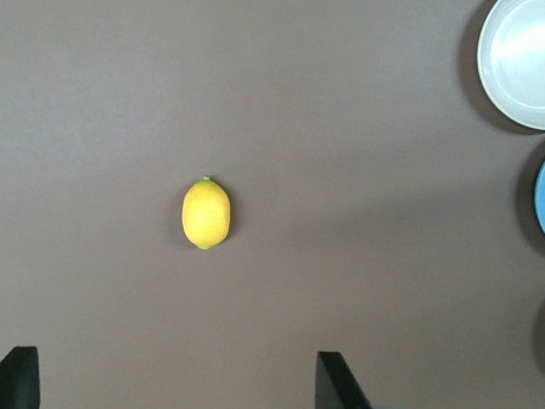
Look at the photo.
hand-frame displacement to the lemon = right by 0.7 centimeters / up by 1.6 centimeters / forward by 42.2 centimeters
